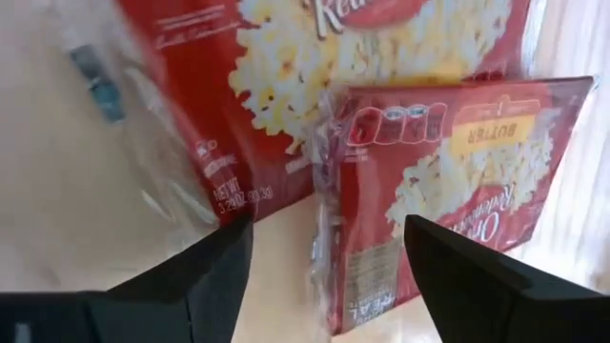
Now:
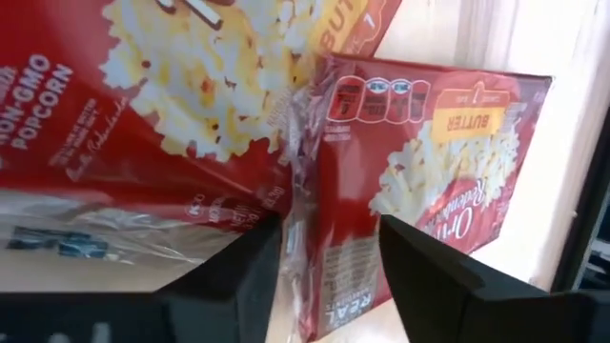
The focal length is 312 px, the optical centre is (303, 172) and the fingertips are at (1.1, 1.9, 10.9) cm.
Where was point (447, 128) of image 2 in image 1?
[468, 140]
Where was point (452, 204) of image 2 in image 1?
[476, 210]
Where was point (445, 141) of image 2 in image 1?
[466, 153]
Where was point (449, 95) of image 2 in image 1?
[469, 111]
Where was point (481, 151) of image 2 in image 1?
[508, 158]
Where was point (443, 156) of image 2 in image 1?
[465, 167]
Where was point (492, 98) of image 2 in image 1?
[519, 108]
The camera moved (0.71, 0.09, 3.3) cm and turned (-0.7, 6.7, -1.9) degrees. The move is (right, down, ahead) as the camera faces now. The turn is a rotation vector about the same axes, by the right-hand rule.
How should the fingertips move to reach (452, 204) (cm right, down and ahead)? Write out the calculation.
Same point in image 1: (476, 210)
Lens distortion: too large to triangulate
Depth by eye ~ 15.7 cm
Right of the camera = (x - centre x) * depth / focal length = (452 - 303) * 15.7 / 312 = 7.5 cm
Down from the camera = (y - centre y) * depth / focal length = (204 - 172) * 15.7 / 312 = 1.6 cm
From the fingertips = (right, down, depth) - fingertips = (7.5, 1.6, 15.7) - (1.1, 1.9, 10.9) = (6.4, -0.3, 4.8) cm
Would closing now pinch that exact spot? no
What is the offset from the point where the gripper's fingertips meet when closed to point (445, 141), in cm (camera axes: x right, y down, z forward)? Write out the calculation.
Same point in image 1: (466, 153)
Lens distortion: small, but the shift is too small to rely on once the turn is undone
Depth by eye ~ 13.5 cm
Right of the camera = (x - centre x) * depth / focal length = (445 - 303) * 13.5 / 312 = 6.1 cm
Down from the camera = (y - centre y) * depth / focal length = (141 - 172) * 13.5 / 312 = -1.3 cm
From the fingertips = (right, down, depth) - fingertips = (6.1, -1.3, 13.5) - (1.1, 1.9, 10.9) = (5.0, -3.2, 2.6) cm
Would closing now pinch that exact spot? no
